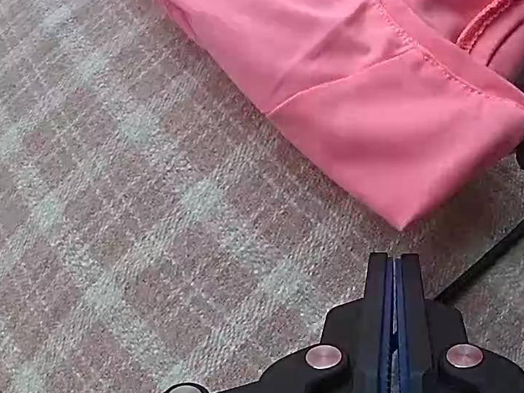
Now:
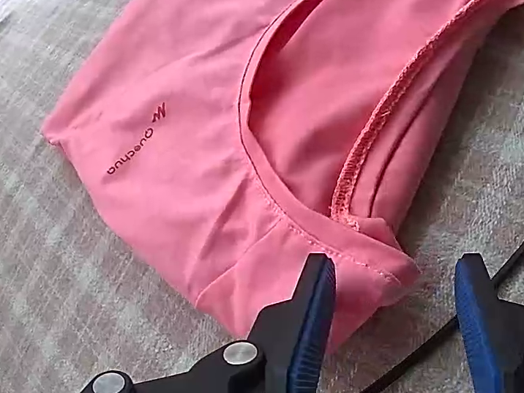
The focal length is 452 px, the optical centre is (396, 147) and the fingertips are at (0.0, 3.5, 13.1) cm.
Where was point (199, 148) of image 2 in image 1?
out of view
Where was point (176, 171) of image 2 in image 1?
out of view
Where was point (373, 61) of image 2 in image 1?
out of view
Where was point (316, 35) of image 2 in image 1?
out of view
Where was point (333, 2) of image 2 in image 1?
out of view
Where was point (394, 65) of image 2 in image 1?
out of view
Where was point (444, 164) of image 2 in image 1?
out of view
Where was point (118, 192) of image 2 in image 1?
out of view
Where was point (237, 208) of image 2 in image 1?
[354, 26]
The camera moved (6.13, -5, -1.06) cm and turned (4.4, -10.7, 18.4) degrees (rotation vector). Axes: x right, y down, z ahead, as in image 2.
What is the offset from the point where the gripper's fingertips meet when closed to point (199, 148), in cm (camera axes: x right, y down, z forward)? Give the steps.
Match in image 1: out of view, so can't triangulate
Depth: about 18.1 cm
Right of the camera: about -8.5 cm
Down from the camera: about 0.0 cm
From the fingertips = (right, down, depth) - fingertips = (-8.5, 0.0, 18.1) - (0.0, 3.5, 13.1) = (-8.5, -3.5, 5.0) cm
Between the fingers? no
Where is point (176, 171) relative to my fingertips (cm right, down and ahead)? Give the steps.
Match in image 1: out of view, so can't triangulate
Depth: about 17.8 cm
Right of the camera: about -9.5 cm
Down from the camera: about 1.0 cm
From the fingertips = (right, down, depth) - fingertips = (-9.5, 1.0, 17.8) - (0.0, 3.5, 13.1) = (-9.5, -2.5, 4.7) cm
Between the fingers? no
